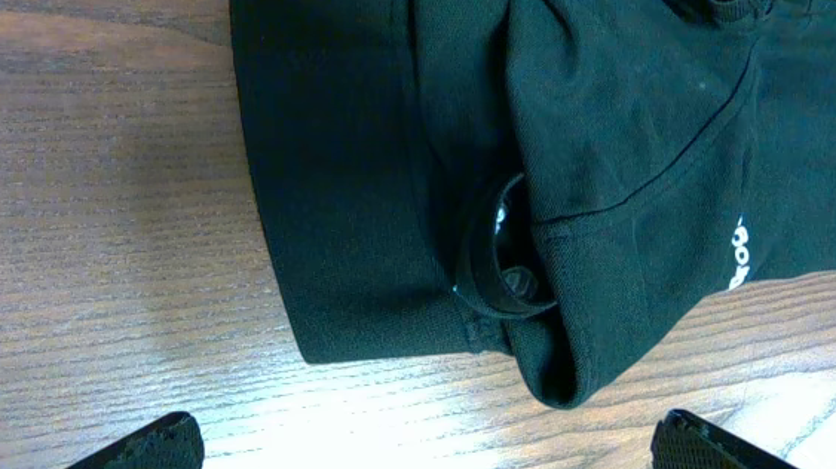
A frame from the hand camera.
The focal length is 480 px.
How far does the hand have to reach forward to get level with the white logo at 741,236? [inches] Roughly 5.4 inches.
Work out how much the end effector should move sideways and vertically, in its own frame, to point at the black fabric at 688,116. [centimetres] 11.9 centimetres right, 3.7 centimetres up.
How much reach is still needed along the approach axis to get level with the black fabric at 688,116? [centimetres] Roughly 15.8 centimetres.
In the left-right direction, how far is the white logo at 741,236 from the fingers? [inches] 5.8 inches right.
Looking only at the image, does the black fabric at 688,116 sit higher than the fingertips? Yes.
